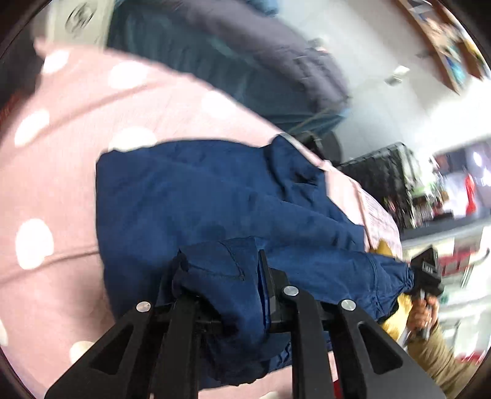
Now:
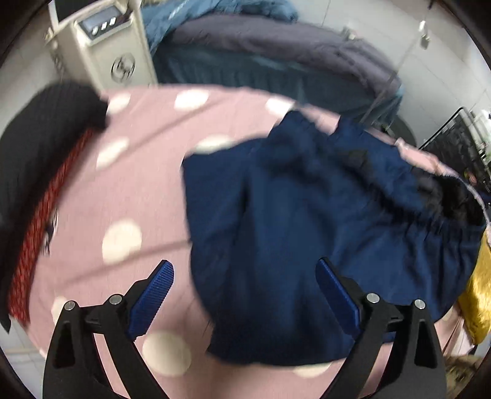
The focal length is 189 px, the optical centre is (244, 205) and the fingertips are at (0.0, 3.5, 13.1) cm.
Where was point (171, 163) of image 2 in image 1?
[89, 154]
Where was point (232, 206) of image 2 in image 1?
[145, 219]
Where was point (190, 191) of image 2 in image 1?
[102, 195]
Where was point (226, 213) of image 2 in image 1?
[138, 226]
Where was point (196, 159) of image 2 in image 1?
[114, 156]
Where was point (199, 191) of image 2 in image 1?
[112, 196]
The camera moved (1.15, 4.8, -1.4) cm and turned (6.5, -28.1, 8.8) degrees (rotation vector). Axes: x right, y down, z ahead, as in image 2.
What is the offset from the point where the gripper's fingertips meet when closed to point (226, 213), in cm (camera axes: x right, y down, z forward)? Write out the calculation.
Match in image 1: (138, 226)
Lens distortion: too large to triangulate
Depth by eye ≈ 20.3 cm
Right of the camera = (x - centre x) × depth / focal length = (226 - 244) × 20.3 / 189 = -1.9 cm
Down from the camera = (y - centre y) × depth / focal length = (213 - 205) × 20.3 / 189 = 0.9 cm
Offset = (right, down, depth) - fingertips = (-1.9, 0.9, 20.3) - (0.0, 3.5, 13.1) = (-1.9, -2.6, 7.2) cm
Would closing now pinch that exact spot? no
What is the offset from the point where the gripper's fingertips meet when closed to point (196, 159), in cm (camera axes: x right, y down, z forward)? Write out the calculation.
Match in image 1: (114, 156)
Lens distortion: large, but it mostly cancels out here
Corrected for the turn = (114, 156) rotated by (-6.5, 28.1, -8.8) degrees = (220, 195)
Parallax in y = 195 - 159 = 36 px
Pixels from centre = 195 - 205 = -10 px
Depth = (focal length × move down - pixels from centre × move ahead) / parallax = (189 × 4.8 - (-10) × (-1.4)) / 36 = (907.2 - 14) / 36 = 893.2 / 36 = 24.8 cm
Right of the camera ≈ -6.6 cm
Down from the camera ≈ -6.4 cm
Offset = (right, down, depth) - fingertips = (-6.6, -6.4, 24.8) - (0.0, 3.5, 13.1) = (-6.6, -9.9, 11.7) cm
Would closing now pinch that exact spot? no
